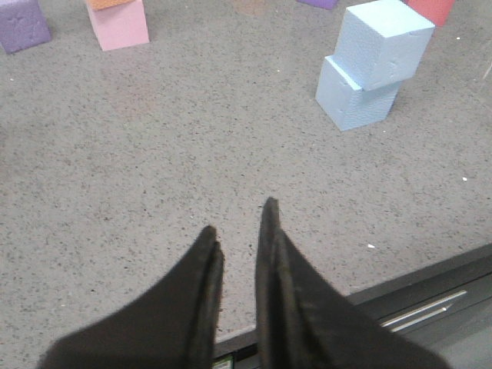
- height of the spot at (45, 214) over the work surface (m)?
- 0.000 metres.
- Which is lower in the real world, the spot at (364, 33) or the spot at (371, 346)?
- The spot at (364, 33).
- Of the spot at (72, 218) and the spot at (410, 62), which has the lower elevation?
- The spot at (72, 218).
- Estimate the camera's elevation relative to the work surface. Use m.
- 0.288 metres.
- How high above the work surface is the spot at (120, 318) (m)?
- 0.219 metres.
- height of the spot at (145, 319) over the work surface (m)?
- 0.219 metres.
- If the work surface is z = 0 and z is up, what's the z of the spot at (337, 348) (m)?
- 0.226 metres.
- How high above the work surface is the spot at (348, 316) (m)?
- 0.217 metres.
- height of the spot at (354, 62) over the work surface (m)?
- 0.077 metres.
